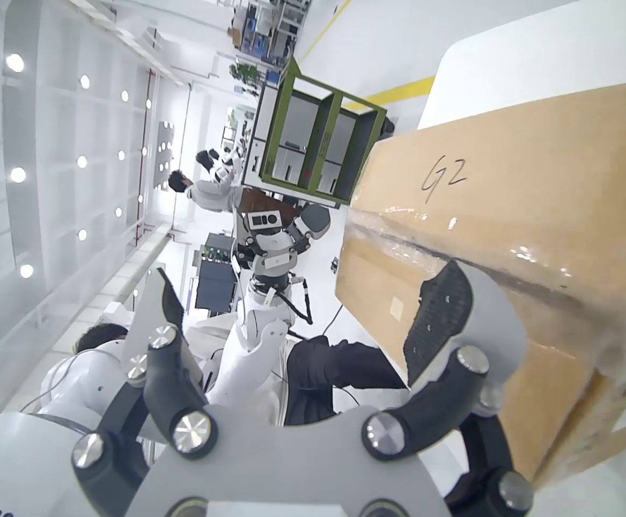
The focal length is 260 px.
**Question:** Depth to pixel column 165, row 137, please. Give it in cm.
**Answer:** 594.6 cm.

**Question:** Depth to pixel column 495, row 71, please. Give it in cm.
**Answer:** 36.7 cm.

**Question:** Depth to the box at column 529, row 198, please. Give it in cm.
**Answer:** 16.3 cm.

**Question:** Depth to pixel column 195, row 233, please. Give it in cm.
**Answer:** 618.3 cm.

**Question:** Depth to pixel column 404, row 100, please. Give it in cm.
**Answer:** 163.9 cm.

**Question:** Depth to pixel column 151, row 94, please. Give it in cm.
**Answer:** 565.1 cm.

